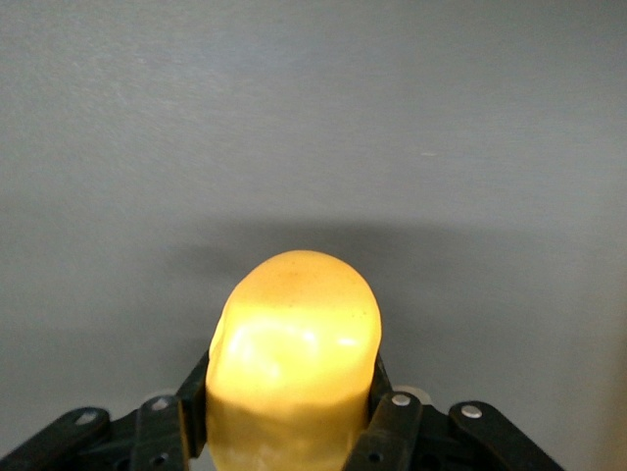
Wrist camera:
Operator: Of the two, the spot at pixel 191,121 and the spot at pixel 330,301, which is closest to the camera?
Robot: The spot at pixel 330,301.
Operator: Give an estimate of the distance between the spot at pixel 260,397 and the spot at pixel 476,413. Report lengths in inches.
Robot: 2.5 inches.
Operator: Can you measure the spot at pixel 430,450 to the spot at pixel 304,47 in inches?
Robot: 6.6 inches.
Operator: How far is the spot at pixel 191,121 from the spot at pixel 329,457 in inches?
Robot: 5.9 inches.
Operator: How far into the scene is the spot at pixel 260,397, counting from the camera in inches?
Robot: 4.6 inches.
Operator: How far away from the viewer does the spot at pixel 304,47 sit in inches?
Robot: 6.9 inches.
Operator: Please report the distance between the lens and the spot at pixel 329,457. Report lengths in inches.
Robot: 4.7 inches.
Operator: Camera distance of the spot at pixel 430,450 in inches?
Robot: 4.1 inches.
